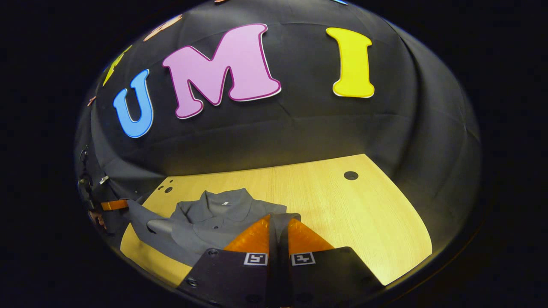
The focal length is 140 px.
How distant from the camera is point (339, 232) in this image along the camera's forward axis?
10.30 inches

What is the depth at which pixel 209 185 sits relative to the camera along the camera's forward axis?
1.797 feet

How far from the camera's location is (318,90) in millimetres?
351

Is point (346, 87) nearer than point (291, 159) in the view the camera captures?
Yes

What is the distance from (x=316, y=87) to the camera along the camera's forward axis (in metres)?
0.344

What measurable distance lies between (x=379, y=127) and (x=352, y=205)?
1.264ft

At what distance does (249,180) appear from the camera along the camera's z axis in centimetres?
54.2

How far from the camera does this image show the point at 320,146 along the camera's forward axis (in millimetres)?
517

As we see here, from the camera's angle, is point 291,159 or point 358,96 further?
point 291,159

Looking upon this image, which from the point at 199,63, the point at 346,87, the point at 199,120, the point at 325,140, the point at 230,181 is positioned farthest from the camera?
the point at 230,181

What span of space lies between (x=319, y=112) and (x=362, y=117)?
17.9cm

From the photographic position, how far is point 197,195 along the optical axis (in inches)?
19.44

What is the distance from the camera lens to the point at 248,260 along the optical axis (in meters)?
0.058

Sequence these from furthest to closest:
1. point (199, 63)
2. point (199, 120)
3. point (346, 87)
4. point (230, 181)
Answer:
point (230, 181) → point (199, 120) → point (346, 87) → point (199, 63)

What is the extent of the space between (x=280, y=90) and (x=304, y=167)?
0.354 meters

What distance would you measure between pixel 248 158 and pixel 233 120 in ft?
0.641

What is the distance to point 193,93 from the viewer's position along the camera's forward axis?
32.9 centimetres

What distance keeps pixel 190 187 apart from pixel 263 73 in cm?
60.8

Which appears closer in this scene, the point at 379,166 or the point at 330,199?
the point at 330,199

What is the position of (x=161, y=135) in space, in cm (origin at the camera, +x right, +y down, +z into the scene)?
(-47.6, -10.5, 42.6)

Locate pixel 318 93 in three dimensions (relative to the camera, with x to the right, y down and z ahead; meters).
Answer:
(0.133, -0.220, 0.357)

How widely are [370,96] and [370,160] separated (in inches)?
12.24

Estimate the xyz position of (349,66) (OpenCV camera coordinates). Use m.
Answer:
(0.230, -0.317, 0.280)
